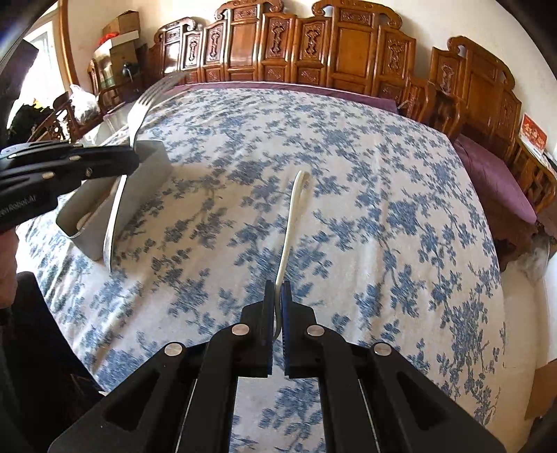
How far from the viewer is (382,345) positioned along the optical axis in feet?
0.223

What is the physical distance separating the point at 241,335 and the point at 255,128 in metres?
0.417

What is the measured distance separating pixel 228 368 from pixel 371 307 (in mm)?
165

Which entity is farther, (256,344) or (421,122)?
(421,122)

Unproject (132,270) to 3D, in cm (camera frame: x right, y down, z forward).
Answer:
(-17.0, 4.2, 20.8)

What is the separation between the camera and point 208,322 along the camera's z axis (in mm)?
179

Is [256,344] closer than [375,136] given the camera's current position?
Yes

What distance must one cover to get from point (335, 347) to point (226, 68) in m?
1.645

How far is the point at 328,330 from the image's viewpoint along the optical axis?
7.9 centimetres

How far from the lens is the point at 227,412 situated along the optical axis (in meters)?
0.045

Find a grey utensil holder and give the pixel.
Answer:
[136,195]

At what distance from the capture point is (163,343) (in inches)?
6.41

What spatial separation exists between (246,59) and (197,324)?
1.520 metres

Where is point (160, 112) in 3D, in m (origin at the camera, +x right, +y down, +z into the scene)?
(-0.379, -0.397, 0.536)

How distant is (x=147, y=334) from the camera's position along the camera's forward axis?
0.167 m

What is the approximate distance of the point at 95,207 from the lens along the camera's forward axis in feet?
0.900

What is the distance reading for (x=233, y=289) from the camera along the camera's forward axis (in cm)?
19.9

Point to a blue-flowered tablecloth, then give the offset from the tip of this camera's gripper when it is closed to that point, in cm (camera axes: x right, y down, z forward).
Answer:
[347,181], offset (10.1, -11.5, 16.4)

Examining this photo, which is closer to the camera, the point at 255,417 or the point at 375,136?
the point at 255,417

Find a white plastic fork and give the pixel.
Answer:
(294, 206)
